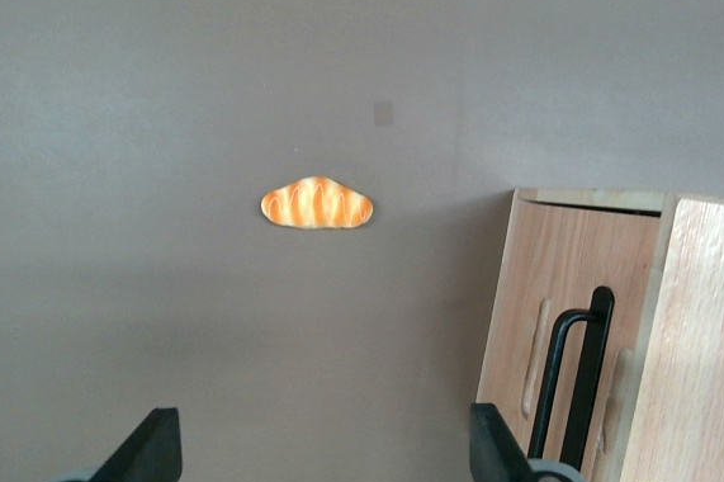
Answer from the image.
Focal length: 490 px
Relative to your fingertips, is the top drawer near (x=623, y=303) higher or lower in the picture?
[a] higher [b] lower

[a]

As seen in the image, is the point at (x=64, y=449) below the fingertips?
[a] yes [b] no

[a]

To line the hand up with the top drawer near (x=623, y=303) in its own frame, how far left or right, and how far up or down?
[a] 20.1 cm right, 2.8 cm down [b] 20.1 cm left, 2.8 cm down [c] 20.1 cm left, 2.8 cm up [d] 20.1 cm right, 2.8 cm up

[a]

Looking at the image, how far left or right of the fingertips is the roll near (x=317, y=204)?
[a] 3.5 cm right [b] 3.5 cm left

[b]

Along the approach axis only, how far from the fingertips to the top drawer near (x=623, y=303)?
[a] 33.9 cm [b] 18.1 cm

[b]

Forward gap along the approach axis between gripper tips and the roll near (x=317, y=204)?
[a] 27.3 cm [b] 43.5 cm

[b]

